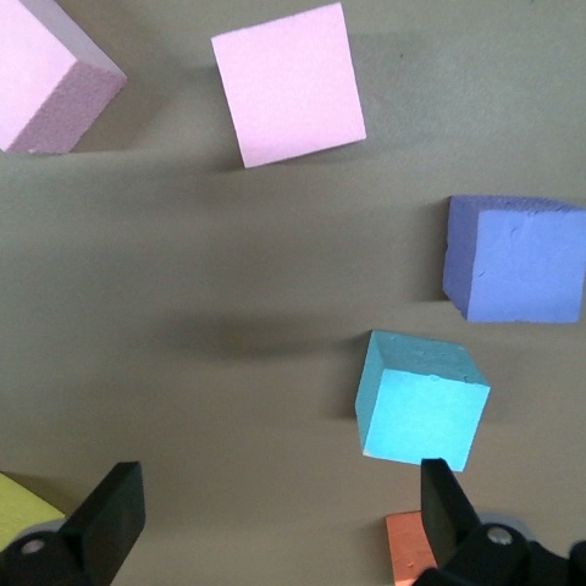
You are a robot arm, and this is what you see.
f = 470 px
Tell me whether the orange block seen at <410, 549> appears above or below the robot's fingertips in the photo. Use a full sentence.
The orange block seen at <410, 549> appears below the robot's fingertips in the photo.

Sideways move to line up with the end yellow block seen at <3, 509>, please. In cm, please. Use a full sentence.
The horizontal offset in the image from the tool tip to the end yellow block seen at <3, 509> is 21.0 centimetres to the left.

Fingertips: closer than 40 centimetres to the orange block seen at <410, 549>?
Yes.

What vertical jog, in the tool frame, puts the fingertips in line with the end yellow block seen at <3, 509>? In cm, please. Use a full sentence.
The up/down offset of the end yellow block seen at <3, 509> from the tool axis, in gripper coordinates, is 11.3 centimetres down.

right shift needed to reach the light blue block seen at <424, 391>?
Yes.

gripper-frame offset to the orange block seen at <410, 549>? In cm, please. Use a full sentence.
The fingertips will meet the orange block seen at <410, 549> after a gripper-frame move of 8.0 centimetres to the right, 13.6 centimetres down and 14.8 centimetres forward.

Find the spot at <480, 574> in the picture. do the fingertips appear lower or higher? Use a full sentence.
The fingertips are higher in the picture.

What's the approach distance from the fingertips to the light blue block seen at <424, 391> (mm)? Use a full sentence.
Projected onto the approach axis, the distance from the fingertips to the light blue block seen at <424, 391> comes to 98 millimetres.

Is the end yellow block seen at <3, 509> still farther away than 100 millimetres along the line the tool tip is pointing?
Yes.

